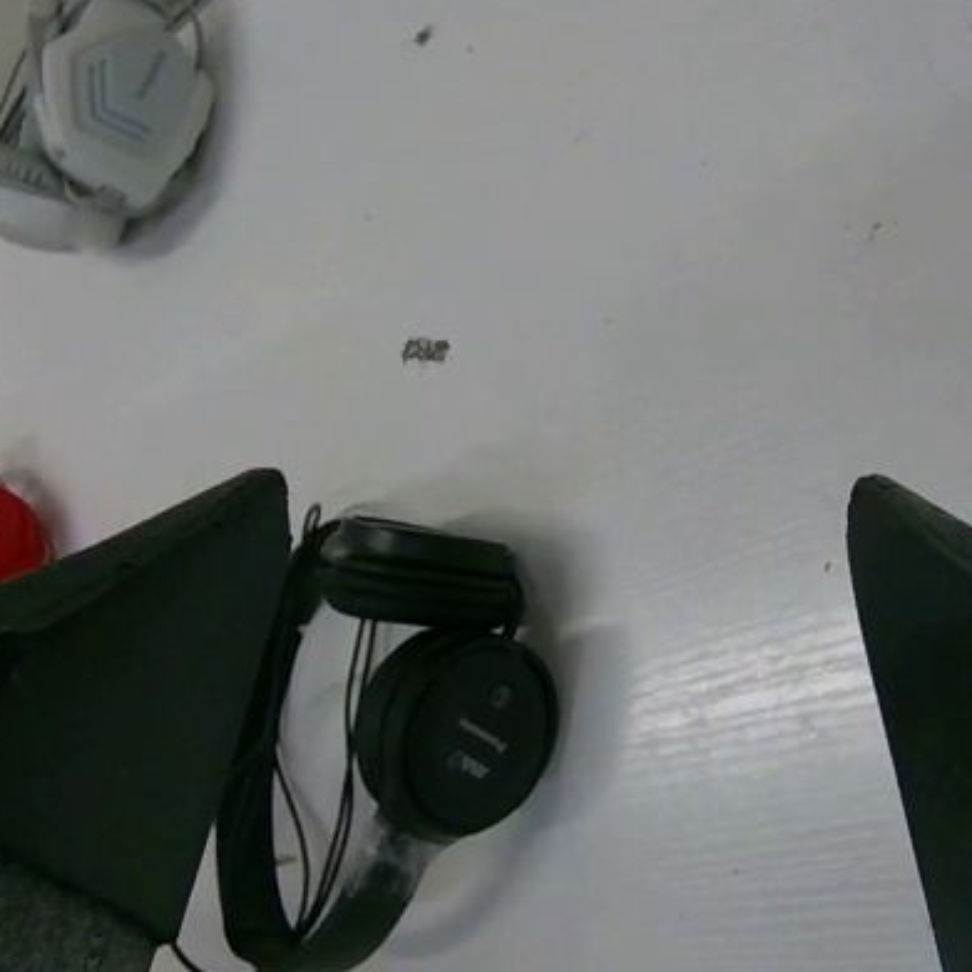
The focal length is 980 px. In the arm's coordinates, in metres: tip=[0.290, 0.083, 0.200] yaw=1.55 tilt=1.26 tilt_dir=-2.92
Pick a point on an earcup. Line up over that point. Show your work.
Earcup: pixel (456, 729)
Going straight down, the gripper lands at: (949, 589)
Error right in the picture: about -0.150 m
Error up in the picture: about -0.041 m
Picture right, in the arm's axes = (cos(yaw), sin(yaw)) = (cos(1.55), sin(1.55)) = (0.021, 1.000)
Picture up, in the arm's axes = (-sin(yaw), cos(yaw)) = (-1.000, 0.021)
Move = error right * picture right + error up * picture up = -0.150 * (0.021, 1.000) + (-0.041) * (-1.000, 0.021) = (0.038, -0.151) m
Goal = tip + move = (0.290, 0.083) + (0.038, -0.151) = (0.328, -0.068) m
Distance to move = sqrt(0.038^2 + (-0.151)^2) = 0.156 m
Lined up before moving (within 0.02 m)? 0.156 >= 0.02, so no
